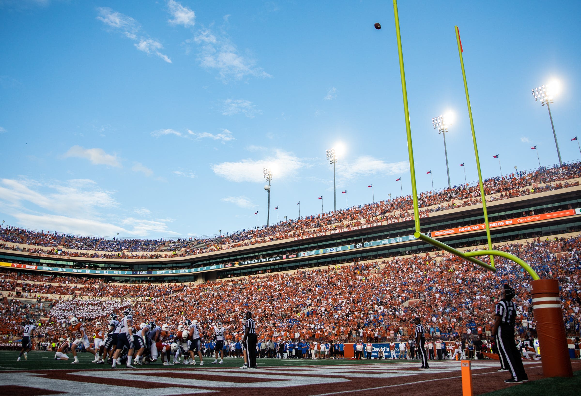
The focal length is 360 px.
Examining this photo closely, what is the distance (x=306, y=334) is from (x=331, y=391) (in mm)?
22953

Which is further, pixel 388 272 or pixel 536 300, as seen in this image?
pixel 388 272

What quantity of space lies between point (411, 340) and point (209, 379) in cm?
1365

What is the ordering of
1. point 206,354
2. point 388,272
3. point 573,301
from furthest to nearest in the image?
1. point 388,272
2. point 206,354
3. point 573,301

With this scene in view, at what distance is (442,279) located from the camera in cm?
2803

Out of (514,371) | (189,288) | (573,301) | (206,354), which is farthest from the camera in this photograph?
(189,288)

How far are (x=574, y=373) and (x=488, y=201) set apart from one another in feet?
95.5

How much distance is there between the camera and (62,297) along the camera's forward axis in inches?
1804

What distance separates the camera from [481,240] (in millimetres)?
33406

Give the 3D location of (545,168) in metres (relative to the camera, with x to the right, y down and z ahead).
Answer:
(23.98, -2.78, 34.31)

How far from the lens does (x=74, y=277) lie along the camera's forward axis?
53.2 meters

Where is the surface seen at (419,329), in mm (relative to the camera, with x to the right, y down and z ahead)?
(4558, 4649, 12906)

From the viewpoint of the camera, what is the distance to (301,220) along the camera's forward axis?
50188 mm

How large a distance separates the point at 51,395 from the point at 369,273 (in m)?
33.1

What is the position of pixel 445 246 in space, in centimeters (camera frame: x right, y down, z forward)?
(260, 81, 610)

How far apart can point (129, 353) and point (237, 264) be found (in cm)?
3953

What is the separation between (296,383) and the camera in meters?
5.69

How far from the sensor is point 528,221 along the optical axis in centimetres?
3083

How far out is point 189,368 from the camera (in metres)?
10.2

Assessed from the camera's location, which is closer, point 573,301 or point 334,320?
point 573,301

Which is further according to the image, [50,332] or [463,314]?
[50,332]

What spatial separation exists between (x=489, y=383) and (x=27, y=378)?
755cm

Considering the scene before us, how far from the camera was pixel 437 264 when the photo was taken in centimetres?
3103
